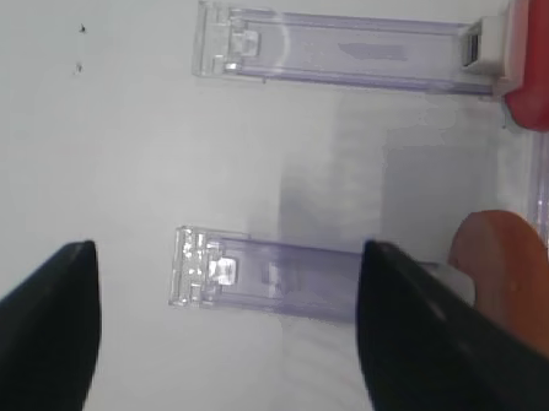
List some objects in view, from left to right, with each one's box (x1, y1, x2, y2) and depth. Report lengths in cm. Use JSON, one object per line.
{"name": "clear plastic slider track", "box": [169, 227, 475, 323], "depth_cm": 30.0}
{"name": "clear plastic slider track", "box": [194, 1, 494, 96], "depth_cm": 30.7}

